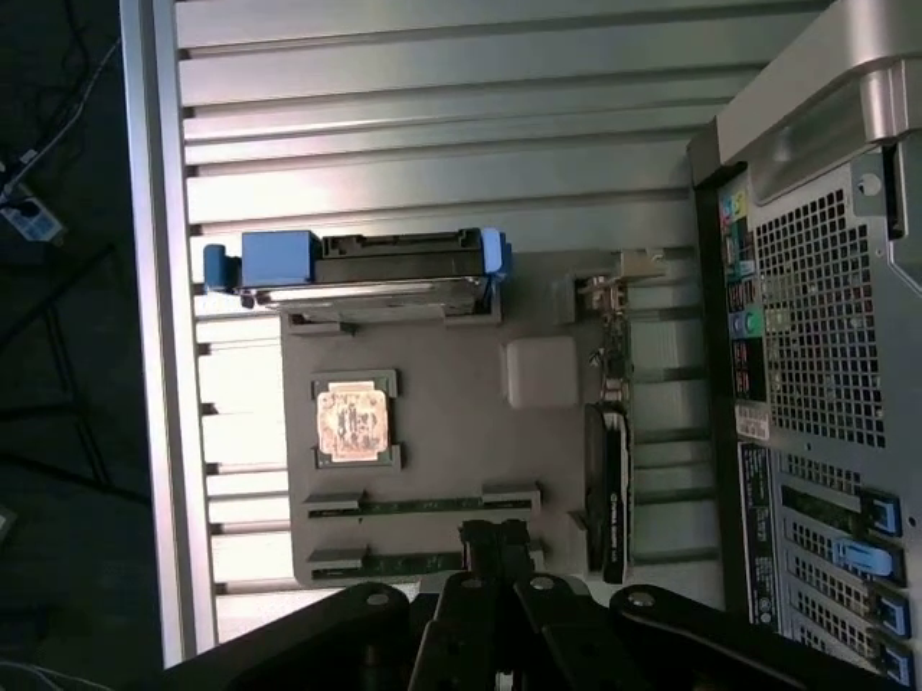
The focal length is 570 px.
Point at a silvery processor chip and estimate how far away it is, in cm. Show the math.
Pixel: (350, 406)
Endpoints: (352, 382), (352, 461)
Span in the image = 461 − 382 = 79 px
Physical span ≈ 4.9 cm
Depth = focal length × physical span / span in the image = 570 × 4.9 / 79 = 35.4 cm
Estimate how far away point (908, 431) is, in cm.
21.4
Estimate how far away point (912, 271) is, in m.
0.213
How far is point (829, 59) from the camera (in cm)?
22.1
